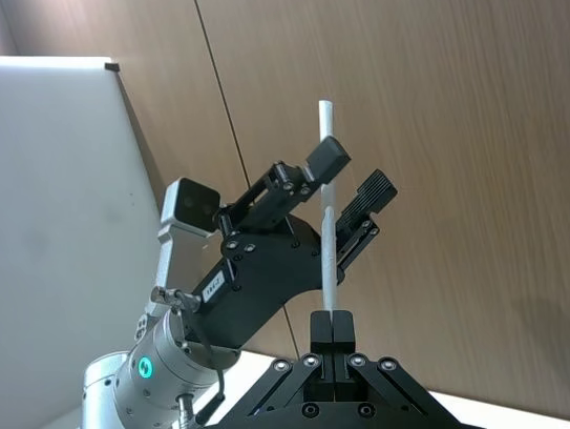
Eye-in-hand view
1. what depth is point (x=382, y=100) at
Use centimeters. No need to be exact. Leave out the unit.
49
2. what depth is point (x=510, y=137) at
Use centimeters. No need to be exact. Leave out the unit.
40
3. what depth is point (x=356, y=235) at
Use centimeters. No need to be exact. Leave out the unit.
25
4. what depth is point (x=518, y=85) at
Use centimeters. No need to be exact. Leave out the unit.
38
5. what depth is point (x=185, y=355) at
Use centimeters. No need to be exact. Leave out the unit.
25
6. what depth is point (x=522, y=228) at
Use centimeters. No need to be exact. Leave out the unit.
41
